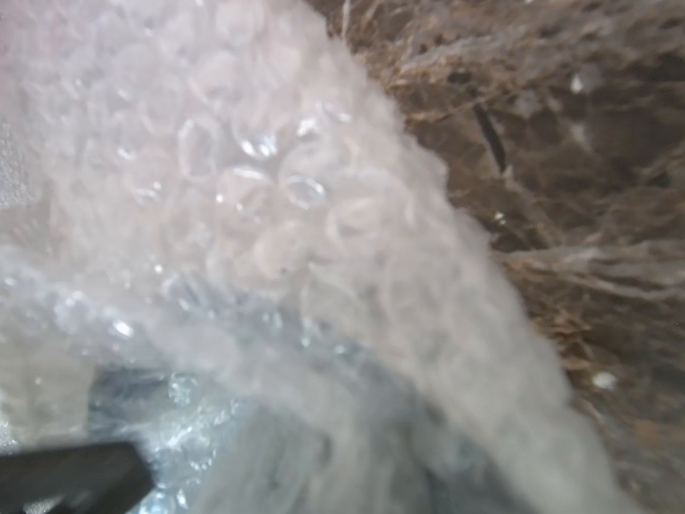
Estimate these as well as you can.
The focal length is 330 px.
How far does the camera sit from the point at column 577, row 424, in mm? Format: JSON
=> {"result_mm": 85}
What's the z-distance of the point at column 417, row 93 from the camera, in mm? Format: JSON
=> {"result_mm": 90}
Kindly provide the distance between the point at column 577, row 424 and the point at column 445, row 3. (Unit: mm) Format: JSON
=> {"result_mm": 100}
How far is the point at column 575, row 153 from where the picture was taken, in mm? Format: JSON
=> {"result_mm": 79}
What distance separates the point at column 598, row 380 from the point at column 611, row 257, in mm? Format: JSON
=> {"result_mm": 27}
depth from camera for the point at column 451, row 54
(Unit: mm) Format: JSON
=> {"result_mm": 85}
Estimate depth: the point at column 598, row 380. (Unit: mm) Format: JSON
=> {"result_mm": 84}
